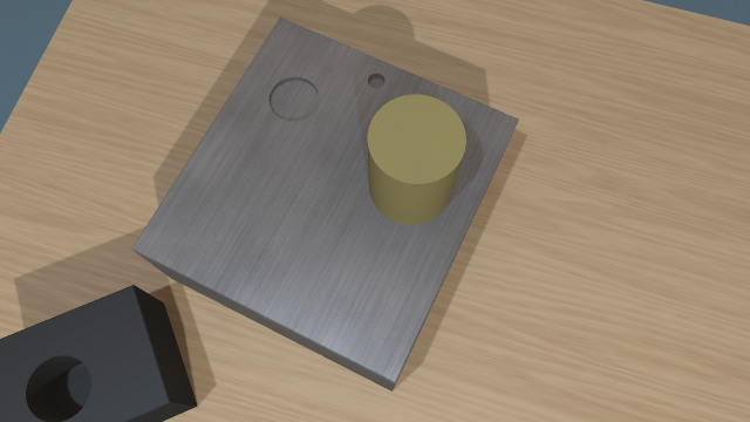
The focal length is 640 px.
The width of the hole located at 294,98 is 2.4 cm.
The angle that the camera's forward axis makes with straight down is 19°.
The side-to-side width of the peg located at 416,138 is 3.8 cm.
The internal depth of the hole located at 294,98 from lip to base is 0.3 cm.
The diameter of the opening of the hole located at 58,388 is 2.8 cm.
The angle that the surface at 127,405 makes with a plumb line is 90°.
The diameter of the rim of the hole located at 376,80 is 0.8 cm.
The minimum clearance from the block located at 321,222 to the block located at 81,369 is 1.3 cm.
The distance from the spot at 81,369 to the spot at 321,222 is 13.8 cm.
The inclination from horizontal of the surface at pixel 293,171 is 0°.
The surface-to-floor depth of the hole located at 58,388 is 2.8 cm.
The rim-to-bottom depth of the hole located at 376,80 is 0.5 cm.
